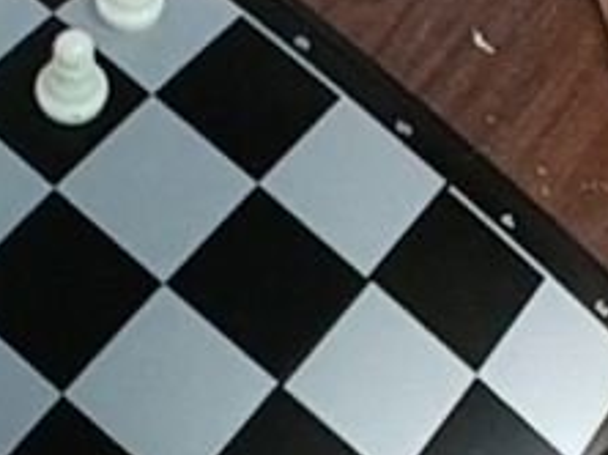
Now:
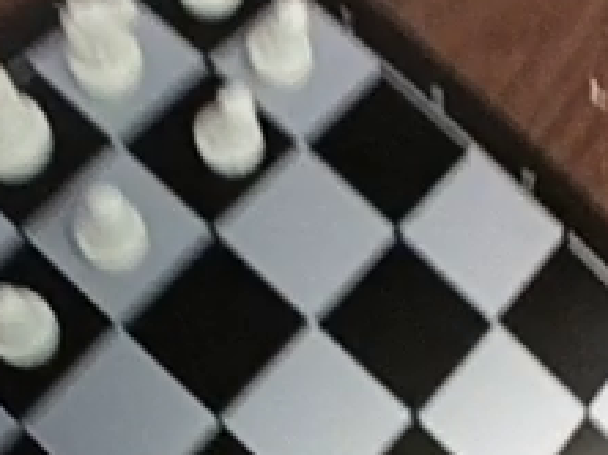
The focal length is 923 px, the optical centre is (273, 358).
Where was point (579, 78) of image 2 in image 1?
[461, 28]
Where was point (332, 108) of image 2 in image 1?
[188, 58]
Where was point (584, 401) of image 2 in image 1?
[473, 364]
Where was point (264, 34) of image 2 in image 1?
out of view
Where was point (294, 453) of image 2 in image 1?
[146, 427]
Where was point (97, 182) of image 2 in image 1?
out of view
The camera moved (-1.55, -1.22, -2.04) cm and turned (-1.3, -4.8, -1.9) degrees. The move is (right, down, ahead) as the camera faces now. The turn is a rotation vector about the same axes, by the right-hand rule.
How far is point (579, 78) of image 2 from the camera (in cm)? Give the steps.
In image 1: (461, 28)
Lens distortion: too large to triangulate
Depth by eye ≈ 25.5 cm
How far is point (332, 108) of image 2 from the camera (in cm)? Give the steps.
In image 1: (188, 58)
Lens distortion: too large to triangulate
Depth by eye ≈ 22.4 cm
